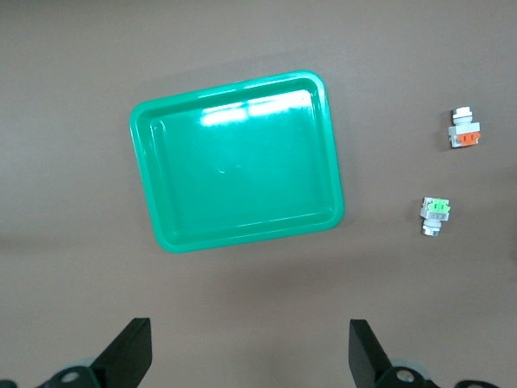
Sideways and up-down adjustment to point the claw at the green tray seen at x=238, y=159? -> Left by 0.050 metres, up by 0.096 metres.
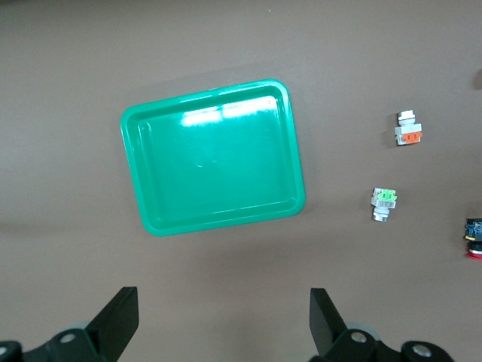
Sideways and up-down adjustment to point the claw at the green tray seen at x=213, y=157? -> Left by 0.051 metres, up by 0.077 metres.
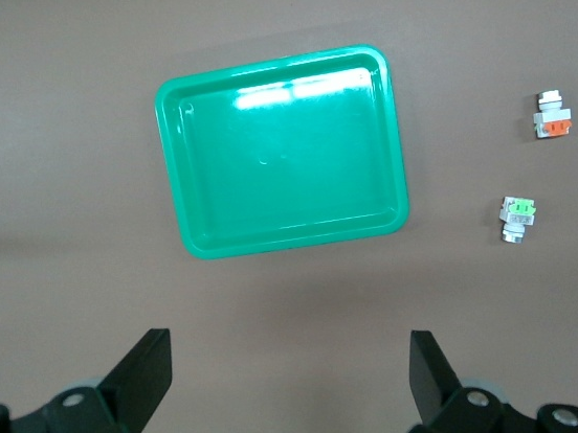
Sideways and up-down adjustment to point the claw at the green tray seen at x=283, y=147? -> Left by 0.041 metres, up by 0.081 metres.
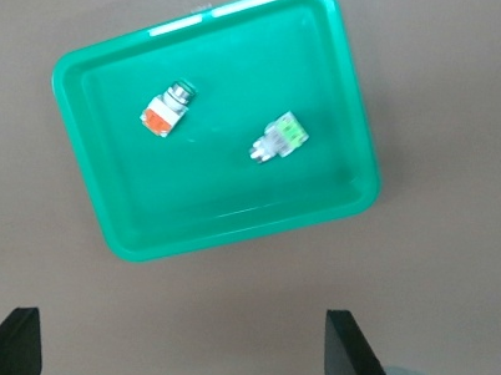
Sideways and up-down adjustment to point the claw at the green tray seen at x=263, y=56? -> Right by 0.064 metres, up by 0.120 metres.
